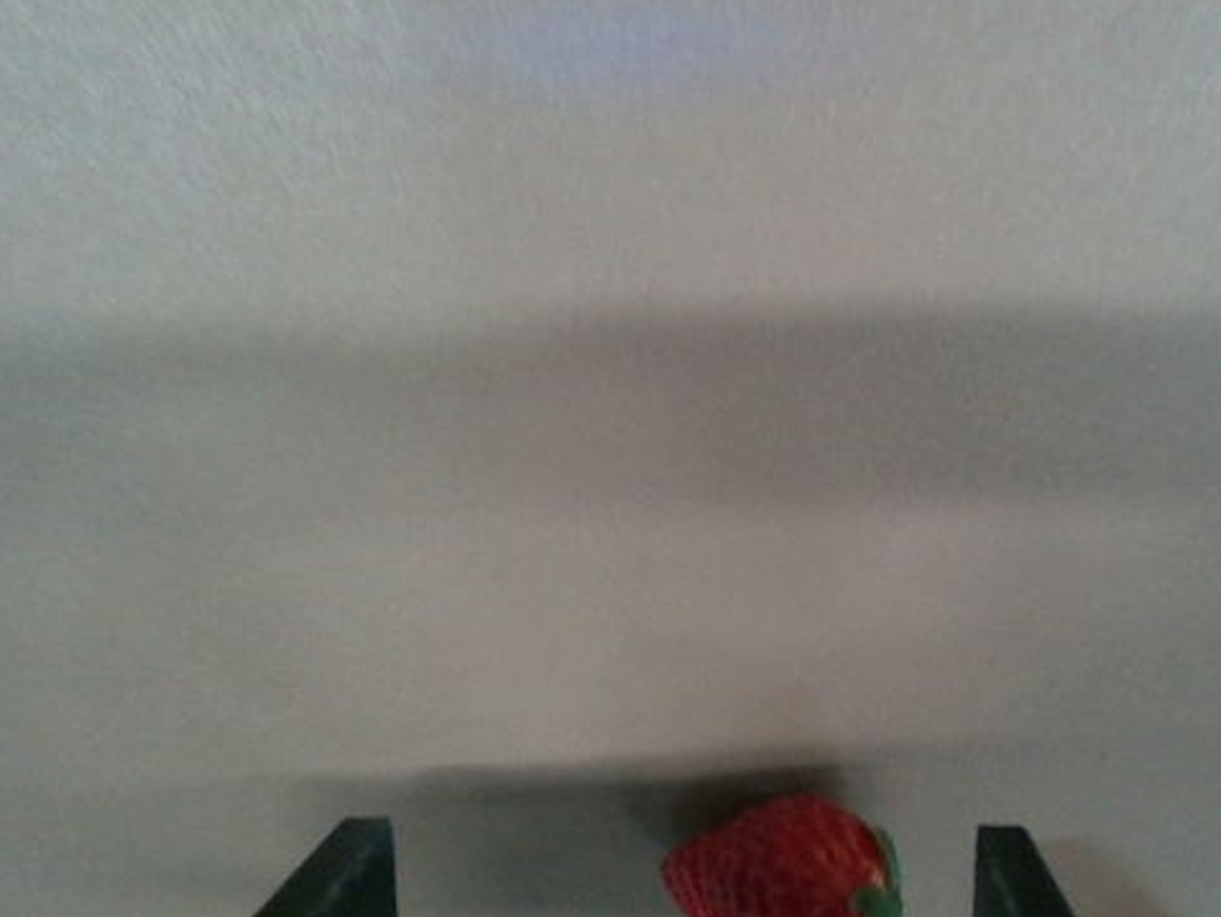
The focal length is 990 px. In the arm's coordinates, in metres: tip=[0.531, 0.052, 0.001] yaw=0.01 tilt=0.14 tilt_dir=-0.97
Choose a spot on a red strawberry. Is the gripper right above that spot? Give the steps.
Red strawberry: pixel (790, 890)
Where the gripper would land: (694, 846)
Offset right in the picture: about 0.015 m
Offset up in the picture: about 0.000 m
Picture right, in the arm's axes = (cos(yaw), sin(yaw)) = (cos(0.01), sin(0.01)) = (1.000, 0.010)
Picture up, in the arm's axes = (-sin(yaw), cos(yaw)) = (-0.010, 1.000)
Move = offset right * picture right + offset up * picture up = 0.015 * (1.000, 0.010) + 0.000 * (-0.010, 1.000) = (0.015, 0.000) m
Target = tip + move = (0.531, 0.052) + (0.015, 0.000) = (0.546, 0.052) m
Distance to move = sqrt(0.015^2 + 0.000^2) = 0.015 m
Lined up (within 0.02 m)? 0.015 < 0.02, so yes
